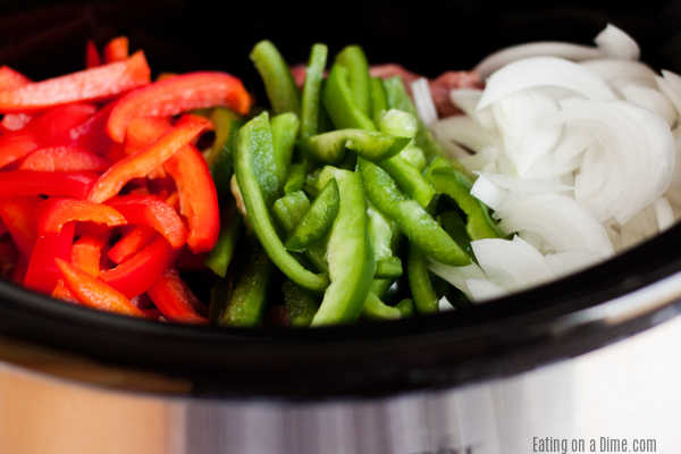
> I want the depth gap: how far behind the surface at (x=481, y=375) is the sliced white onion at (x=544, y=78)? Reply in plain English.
15 centimetres, approximately.
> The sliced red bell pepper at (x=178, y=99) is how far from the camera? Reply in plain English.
Approximately 55 centimetres.
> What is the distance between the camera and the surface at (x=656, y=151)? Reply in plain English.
It's about 48 centimetres away.
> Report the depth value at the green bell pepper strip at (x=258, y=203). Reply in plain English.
48 centimetres.
